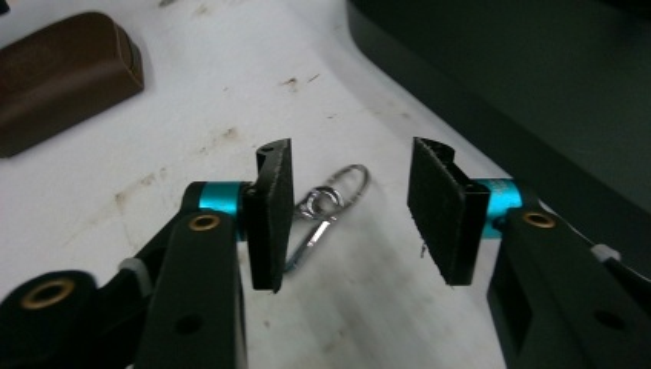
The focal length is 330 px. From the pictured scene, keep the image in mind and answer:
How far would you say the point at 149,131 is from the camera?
0.206 m

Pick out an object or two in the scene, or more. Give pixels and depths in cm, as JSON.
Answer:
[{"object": "small silver metal carabiner", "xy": [327, 209], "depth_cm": 15.7}]

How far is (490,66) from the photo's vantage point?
186 millimetres

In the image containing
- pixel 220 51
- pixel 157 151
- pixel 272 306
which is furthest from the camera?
pixel 220 51

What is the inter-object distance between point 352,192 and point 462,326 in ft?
0.236

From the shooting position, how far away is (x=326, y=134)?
182 mm

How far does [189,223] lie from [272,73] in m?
0.164

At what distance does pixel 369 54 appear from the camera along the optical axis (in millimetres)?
201

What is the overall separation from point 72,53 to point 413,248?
0.241 metres

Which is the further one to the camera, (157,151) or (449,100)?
(157,151)

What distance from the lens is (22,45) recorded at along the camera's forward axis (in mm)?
229

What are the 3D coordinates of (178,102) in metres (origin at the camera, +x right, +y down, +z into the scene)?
(-0.095, -0.053, 0.216)

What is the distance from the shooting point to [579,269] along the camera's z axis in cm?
6.1

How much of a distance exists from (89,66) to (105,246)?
0.117 meters

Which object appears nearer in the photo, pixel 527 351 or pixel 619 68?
pixel 527 351

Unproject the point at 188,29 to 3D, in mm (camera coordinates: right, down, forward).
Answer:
(-107, -120, 260)

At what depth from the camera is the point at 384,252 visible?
0.468 ft

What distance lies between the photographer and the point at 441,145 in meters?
0.103
